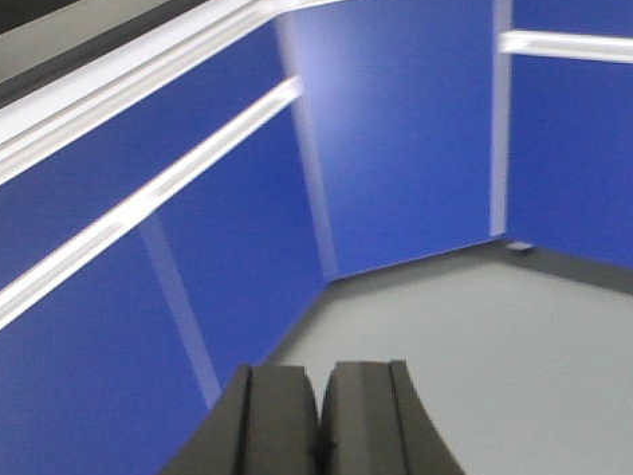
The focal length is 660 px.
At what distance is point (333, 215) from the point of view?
1.230 meters

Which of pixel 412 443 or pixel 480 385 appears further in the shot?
pixel 480 385

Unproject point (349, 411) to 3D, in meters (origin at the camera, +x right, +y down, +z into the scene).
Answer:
(0.005, 0.027, 0.101)

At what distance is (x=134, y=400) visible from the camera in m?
0.922

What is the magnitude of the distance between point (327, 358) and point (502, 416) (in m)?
0.328

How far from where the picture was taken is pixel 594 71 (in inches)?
42.17

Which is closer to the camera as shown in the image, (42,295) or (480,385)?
(42,295)

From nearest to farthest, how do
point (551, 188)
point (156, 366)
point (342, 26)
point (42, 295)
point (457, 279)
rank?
point (42, 295) < point (156, 366) < point (342, 26) < point (551, 188) < point (457, 279)

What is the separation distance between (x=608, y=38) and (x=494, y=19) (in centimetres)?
17.7

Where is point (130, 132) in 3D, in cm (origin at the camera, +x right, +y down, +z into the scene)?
(-23.0, -13.0, 82.1)

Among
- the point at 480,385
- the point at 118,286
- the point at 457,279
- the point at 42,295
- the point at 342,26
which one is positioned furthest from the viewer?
the point at 457,279

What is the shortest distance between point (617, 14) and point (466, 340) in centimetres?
59.8

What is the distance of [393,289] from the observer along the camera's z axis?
1355mm

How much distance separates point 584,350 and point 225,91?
756 millimetres

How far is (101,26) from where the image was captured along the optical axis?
0.764m

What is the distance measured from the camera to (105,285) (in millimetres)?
832

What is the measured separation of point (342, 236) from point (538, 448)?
500 mm

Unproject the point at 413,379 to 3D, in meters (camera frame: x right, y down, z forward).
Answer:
(0.174, 0.254, 1.180)

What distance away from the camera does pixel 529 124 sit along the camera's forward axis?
3.873 feet

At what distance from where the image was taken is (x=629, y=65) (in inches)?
40.86

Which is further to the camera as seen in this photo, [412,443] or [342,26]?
[342,26]

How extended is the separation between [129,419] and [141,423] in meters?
0.027

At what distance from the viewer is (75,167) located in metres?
0.763
